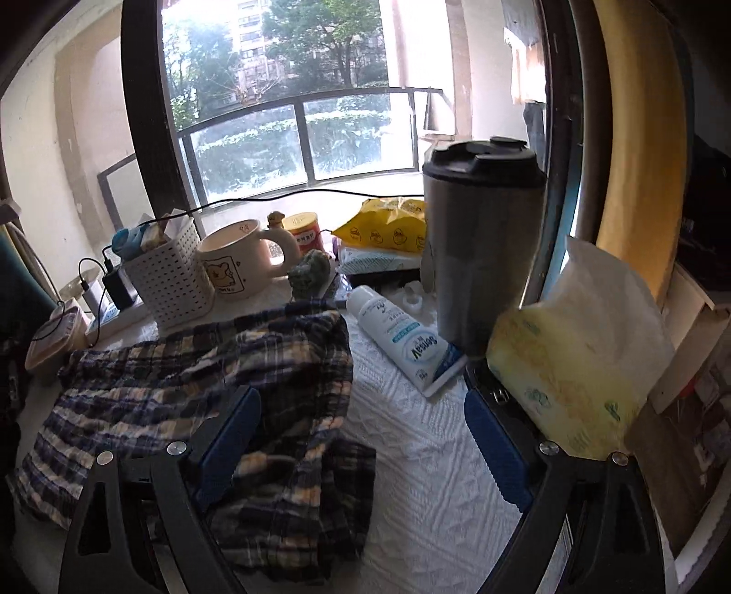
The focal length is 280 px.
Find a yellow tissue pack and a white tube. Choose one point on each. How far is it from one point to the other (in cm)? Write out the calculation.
Yellow tissue pack: pixel (576, 366), depth ≈ 13.1 cm
White tube: pixel (402, 337), depth ≈ 22.9 cm
Gap across the image ≈ 9.7 cm
Depth gap = 22.9 − 13.1 = 9.8 cm
Straight-line distance = √(gap across the image² + depth gap²) = √(9.7² + 9.8²) = 13.8 cm
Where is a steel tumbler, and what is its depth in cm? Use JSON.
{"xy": [480, 241], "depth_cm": 15.7}
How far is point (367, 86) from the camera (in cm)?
138.8
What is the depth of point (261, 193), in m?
1.662
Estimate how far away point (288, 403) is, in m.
0.166
